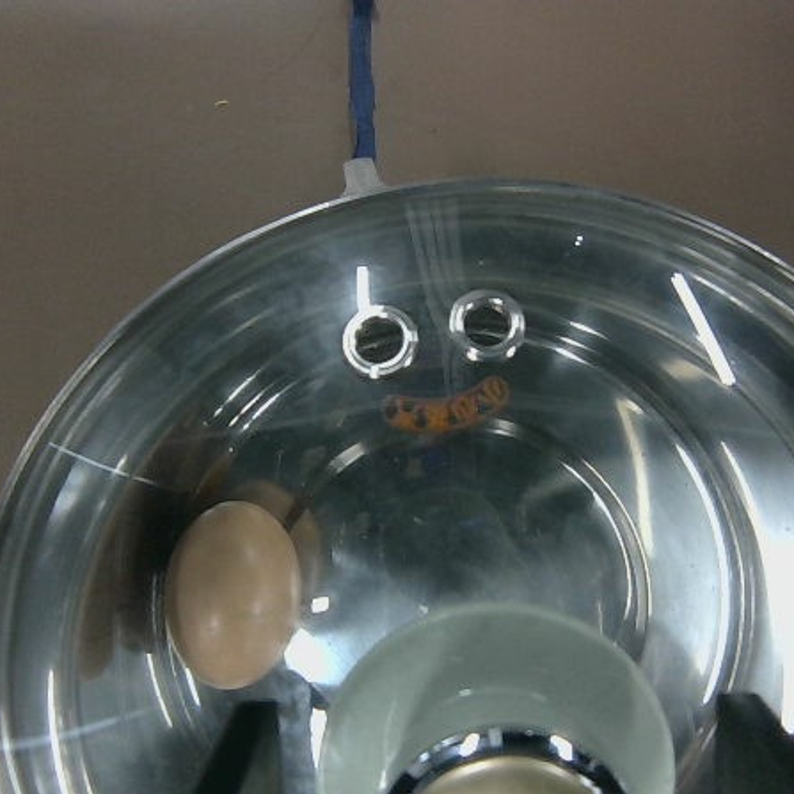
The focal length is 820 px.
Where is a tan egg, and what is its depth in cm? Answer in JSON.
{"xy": [233, 594], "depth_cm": 25.0}
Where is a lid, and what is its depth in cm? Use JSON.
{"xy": [521, 404], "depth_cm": 26.9}
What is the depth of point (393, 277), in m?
0.21
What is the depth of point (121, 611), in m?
0.22
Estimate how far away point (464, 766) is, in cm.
13.1
